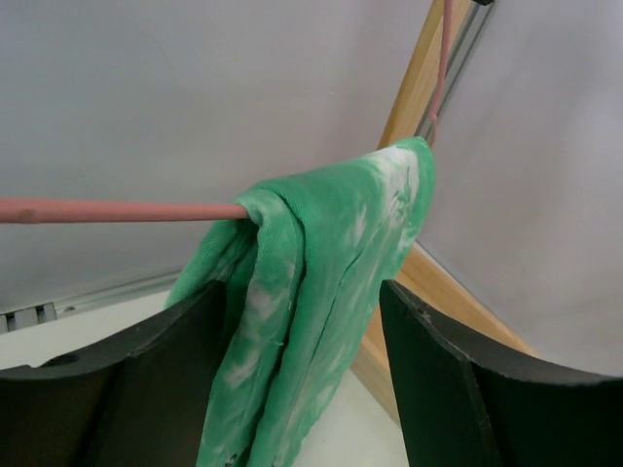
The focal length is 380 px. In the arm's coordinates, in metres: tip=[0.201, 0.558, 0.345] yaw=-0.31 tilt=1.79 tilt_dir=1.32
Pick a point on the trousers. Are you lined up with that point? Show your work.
Trousers: pixel (311, 253)
Spot straight below the gripper: (301, 288)
Error right in the image: about -0.001 m
Error up in the image: about 0.001 m
Image right, in the arm's axes = (cos(yaw), sin(yaw)) = (cos(-0.31), sin(-0.31)) = (0.952, -0.305)
Image up, in the arm's axes = (-sin(yaw), cos(yaw)) = (0.305, 0.952)
Move = error right * image right + error up * image up = -0.001 * (0.952, -0.305) + 0.001 * (0.305, 0.952) = (-0.001, 0.001) m
New position = tip + move = (0.201, 0.558) + (-0.001, 0.001) = (0.200, 0.559) m
Length of the move = sqrt((-0.001)^2 + 0.001^2) = 0.001 m
Lined up (within 0.02 m)? 0.001 < 0.02, so yes
